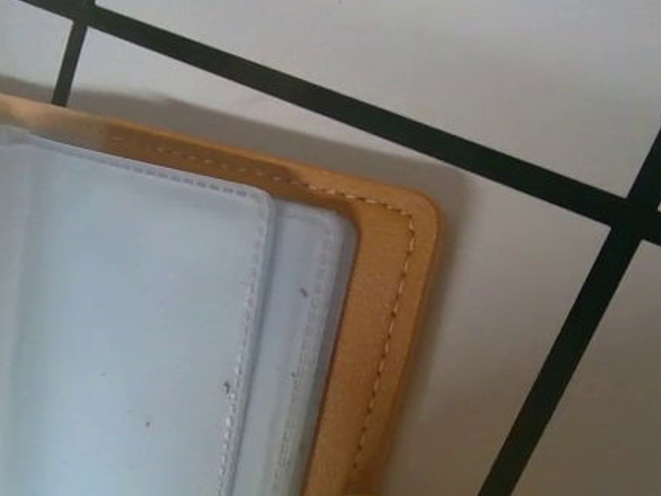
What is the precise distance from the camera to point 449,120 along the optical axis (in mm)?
88

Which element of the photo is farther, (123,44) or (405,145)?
(123,44)

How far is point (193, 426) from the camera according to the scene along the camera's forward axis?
3.66 inches

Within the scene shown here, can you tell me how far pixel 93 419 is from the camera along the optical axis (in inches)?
3.96

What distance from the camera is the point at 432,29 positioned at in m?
0.089

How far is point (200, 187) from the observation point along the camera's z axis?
9.0 centimetres

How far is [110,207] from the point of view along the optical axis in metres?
0.097

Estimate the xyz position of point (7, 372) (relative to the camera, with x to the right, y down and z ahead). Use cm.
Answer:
(-5.8, 2.2, 10.9)

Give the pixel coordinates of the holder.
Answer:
[379,314]

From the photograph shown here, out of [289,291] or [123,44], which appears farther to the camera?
[123,44]

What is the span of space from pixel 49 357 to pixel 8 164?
34 mm

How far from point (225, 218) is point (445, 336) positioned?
0.116 feet

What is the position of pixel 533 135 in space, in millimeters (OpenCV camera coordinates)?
(27, -15, 84)

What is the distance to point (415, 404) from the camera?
8.9cm

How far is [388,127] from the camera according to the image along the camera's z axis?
0.092m

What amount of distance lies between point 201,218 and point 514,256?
44mm
